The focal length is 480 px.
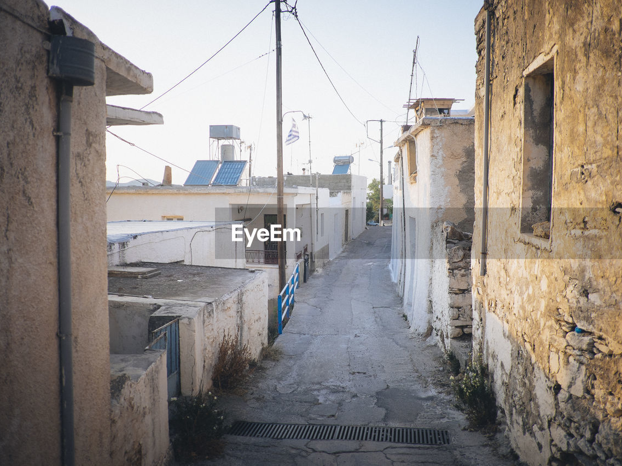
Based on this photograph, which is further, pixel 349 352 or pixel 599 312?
pixel 349 352

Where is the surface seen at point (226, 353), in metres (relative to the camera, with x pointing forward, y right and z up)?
(5.95, -1.04, -1.50)

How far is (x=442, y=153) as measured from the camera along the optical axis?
9.03 m

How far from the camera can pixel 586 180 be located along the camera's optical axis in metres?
2.86

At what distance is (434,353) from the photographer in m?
7.69

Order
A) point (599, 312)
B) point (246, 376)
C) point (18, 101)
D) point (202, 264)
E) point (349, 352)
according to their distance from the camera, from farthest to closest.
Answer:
point (202, 264) > point (349, 352) > point (246, 376) > point (599, 312) > point (18, 101)

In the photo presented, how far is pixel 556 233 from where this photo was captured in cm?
323

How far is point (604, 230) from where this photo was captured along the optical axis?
2662 mm

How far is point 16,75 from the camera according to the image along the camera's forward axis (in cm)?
221

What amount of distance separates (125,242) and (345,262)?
47.7 ft

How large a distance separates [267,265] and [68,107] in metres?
14.6

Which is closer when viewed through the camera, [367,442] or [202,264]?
[367,442]

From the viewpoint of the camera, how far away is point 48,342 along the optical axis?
2.43 metres

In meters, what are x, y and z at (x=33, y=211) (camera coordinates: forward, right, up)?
(2.32, -1.33, 0.10)

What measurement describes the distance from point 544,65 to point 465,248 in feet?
12.6

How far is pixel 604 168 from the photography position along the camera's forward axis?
2.66 metres

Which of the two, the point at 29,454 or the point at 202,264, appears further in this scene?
the point at 202,264

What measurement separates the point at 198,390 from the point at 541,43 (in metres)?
4.57

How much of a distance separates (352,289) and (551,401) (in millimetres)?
12325

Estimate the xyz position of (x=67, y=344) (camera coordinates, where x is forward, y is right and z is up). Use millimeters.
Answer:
(2519, -1265, -583)

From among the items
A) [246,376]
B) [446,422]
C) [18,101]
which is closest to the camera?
[18,101]

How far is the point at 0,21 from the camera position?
2.10 metres

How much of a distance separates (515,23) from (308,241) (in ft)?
50.6
